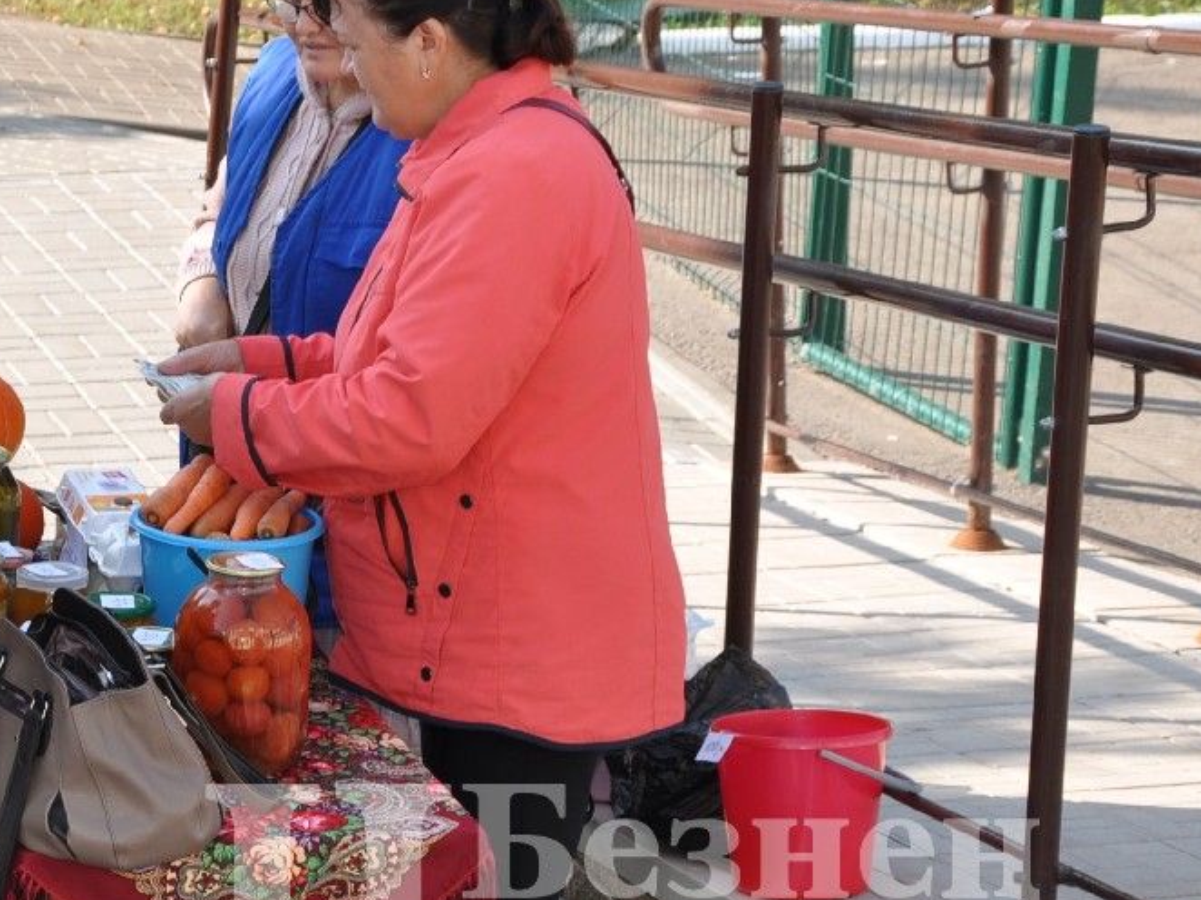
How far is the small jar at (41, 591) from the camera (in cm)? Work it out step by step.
Edge pixels: (8, 615), (89, 573)
Physical span: about 12.8 cm
Span in pixels = sqrt((89 - 8)^2 + (615 - 573)^2) = 91 px
Focal length: about 2510 px
Distance = focal length * physical span / span in pixels = 2510 * 12.8 / 91 = 353.1 cm
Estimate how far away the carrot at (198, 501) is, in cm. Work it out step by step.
Edge pixels: (216, 465), (176, 533)
Physical span: about 11.4 cm
Span in pixels = sqrt((216 - 176)^2 + (533 - 465)^2) = 79 px
Distance = focal length * physical span / span in pixels = 2510 * 11.4 / 79 = 362.2 cm
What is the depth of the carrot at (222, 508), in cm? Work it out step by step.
Edge pixels: (196, 537), (246, 487)
Physical span: about 10.0 cm
Span in pixels = sqrt((246 - 196)^2 + (537 - 487)^2) = 71 px
Distance = focal length * physical span / span in pixels = 2510 * 10.0 / 71 = 353.5 cm
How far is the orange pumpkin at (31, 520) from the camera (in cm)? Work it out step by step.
Edge pixels: (33, 487), (30, 550)
Physical span: about 9.9 cm
Span in pixels = sqrt((33 - 30)^2 + (550 - 487)^2) = 63 px
Distance = focal length * physical span / span in pixels = 2510 * 9.9 / 63 = 394.4 cm
